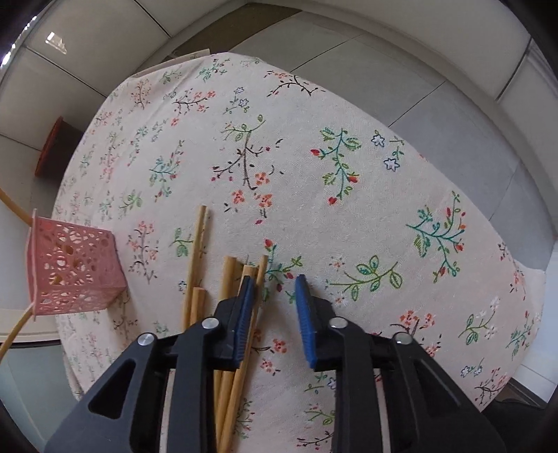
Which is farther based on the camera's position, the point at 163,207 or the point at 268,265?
the point at 163,207

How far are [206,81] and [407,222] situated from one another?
0.224m

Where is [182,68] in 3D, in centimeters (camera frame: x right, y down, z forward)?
(-11.3, -19.9, 19.0)

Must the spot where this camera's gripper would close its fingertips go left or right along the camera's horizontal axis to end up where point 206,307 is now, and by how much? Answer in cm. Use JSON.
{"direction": "left", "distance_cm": 4.9}

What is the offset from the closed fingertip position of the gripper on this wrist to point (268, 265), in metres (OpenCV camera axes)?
(-0.005, -0.015, 0.002)

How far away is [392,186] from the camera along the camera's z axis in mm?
116

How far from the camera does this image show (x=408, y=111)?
0.360 meters

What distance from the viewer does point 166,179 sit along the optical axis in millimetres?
168

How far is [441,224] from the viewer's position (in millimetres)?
103

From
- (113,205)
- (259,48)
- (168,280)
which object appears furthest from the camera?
(259,48)

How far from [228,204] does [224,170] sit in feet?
0.088

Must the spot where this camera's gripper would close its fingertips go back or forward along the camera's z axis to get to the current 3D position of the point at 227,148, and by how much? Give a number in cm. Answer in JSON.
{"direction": "forward", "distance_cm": 2.4}

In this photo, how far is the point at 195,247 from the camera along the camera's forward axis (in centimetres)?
14.5

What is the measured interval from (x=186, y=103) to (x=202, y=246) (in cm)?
15.0

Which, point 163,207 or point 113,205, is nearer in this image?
point 163,207

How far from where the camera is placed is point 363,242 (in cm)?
11.7

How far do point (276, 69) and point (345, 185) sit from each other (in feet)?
0.430

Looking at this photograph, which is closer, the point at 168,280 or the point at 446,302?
the point at 446,302

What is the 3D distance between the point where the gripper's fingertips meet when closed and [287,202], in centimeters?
5.5

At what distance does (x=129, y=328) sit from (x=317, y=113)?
257 millimetres

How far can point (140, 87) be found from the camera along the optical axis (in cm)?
20.5

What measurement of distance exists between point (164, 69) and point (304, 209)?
268mm

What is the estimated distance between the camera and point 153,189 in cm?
17.2

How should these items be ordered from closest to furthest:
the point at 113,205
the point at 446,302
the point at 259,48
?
the point at 446,302 < the point at 113,205 < the point at 259,48

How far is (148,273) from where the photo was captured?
16.1 cm

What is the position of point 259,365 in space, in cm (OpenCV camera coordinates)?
(-1.1, 9.1, 12.4)

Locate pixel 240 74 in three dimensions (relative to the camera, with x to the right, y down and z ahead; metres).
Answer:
(-0.034, -0.150, 0.165)
